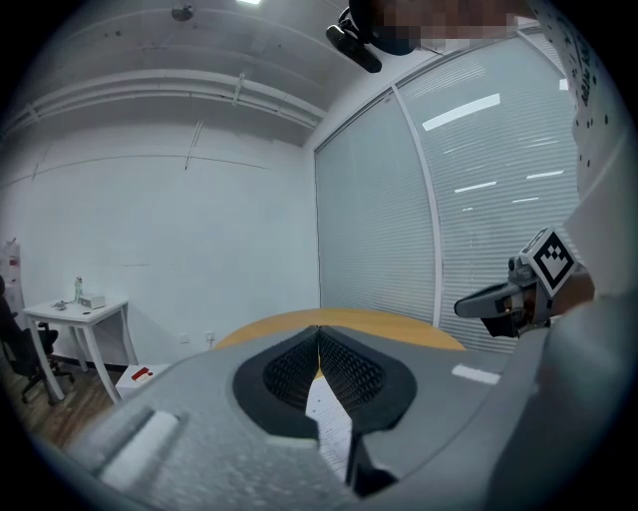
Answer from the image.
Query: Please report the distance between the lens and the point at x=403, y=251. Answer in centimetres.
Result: 84.9
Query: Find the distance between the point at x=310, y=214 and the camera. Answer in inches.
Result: 65.4
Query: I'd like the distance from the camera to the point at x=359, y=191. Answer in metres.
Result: 1.132
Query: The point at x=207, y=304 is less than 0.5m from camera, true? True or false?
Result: false
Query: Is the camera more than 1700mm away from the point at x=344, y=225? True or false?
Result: false
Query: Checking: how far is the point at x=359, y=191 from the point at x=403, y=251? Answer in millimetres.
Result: 592
